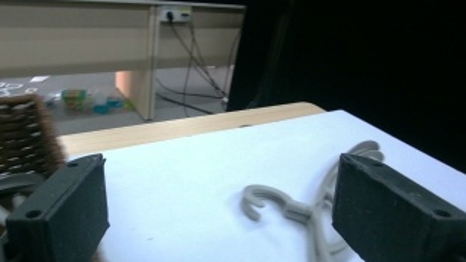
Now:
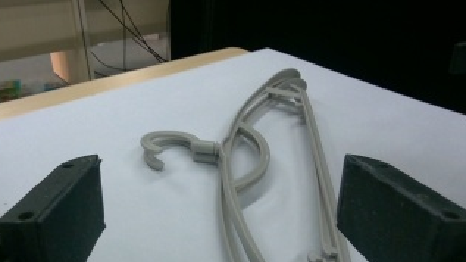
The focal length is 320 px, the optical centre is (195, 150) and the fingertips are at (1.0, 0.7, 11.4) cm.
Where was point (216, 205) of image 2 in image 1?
out of view
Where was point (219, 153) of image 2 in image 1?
[311, 215]
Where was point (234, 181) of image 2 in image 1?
[328, 245]
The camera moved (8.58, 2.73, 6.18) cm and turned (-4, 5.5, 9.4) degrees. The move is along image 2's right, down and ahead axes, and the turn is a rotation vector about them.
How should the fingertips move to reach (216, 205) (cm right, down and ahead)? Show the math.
Same point in image 1: out of view, so can't triangulate
Depth ≈ 30.7 cm
Right of the camera = (x - centre x) × depth / focal length = (216 - 195) × 30.7 / 320 = 2.0 cm
Down from the camera = (y - centre y) × depth / focal length = (205 - 150) × 30.7 / 320 = 5.3 cm
From the fingertips = (right, down, depth) - fingertips = (2.0, 5.3, 30.7) - (1.0, 0.7, 11.4) = (1.0, 4.6, 19.3) cm
Is that point where the fingertips would close? no
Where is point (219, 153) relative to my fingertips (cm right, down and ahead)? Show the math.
Same point in image 1: (311, 215)
Lens distortion: small
Corrected for the turn = (311, 215) rotated by (4, -5.5, -9.4) degrees = (283, 174)
Disparity in x = 283 - 219 = 64 px
Pixels from centre = 283 - 195 = 88 px
Depth = (focal length × move right - pixels from centre × move ahead) / disparity = (320 × 8.58 - 88 × 6.18) / 64 = (2745.6 - 543.84) / 64 = 2201.76 / 64 = 34.4 cm
Right of the camera = (x - centre x) × depth / focal length = (219 - 195) × 34.4 / 320 = 2.6 cm
Down from the camera = (y - centre y) × depth / focal length = (153 - 150) × 34.4 / 320 = 0.3 cm
From the fingertips = (right, down, depth) - fingertips = (2.6, 0.3, 34.4) - (1.0, 0.7, 11.4) = (1.6, -0.4, 23.0) cm
Is that point where the fingertips would close? no
